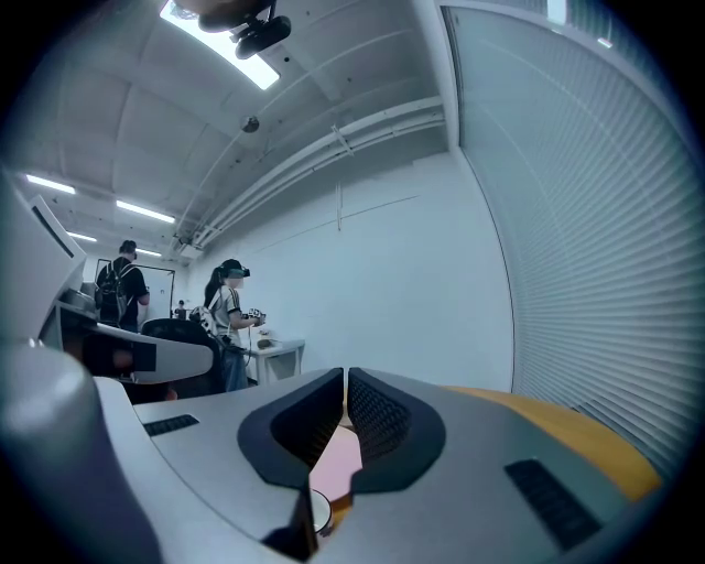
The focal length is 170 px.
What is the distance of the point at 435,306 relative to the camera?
1226 mm

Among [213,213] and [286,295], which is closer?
[286,295]

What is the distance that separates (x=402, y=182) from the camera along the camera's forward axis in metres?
1.56

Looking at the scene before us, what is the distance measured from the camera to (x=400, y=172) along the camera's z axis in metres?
1.59

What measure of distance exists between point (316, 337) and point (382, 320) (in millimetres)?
738

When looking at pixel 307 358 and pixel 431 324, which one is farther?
pixel 307 358

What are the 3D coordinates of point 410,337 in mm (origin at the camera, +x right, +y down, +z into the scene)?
(493, 433, 1271)

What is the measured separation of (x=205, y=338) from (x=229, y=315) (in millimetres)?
506

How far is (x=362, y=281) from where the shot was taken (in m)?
1.56

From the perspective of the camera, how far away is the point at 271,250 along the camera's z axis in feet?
7.67

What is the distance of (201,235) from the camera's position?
2.83 metres

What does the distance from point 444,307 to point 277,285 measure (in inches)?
77.61

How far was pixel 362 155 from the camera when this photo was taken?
1.89 m

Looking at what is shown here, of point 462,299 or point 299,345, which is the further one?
point 299,345

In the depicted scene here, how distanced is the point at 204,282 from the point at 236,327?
376.3 centimetres

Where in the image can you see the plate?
[337, 456]

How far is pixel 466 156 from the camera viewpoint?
3.371 ft

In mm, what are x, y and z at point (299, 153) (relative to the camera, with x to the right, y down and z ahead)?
(-565, -1459, 1518)
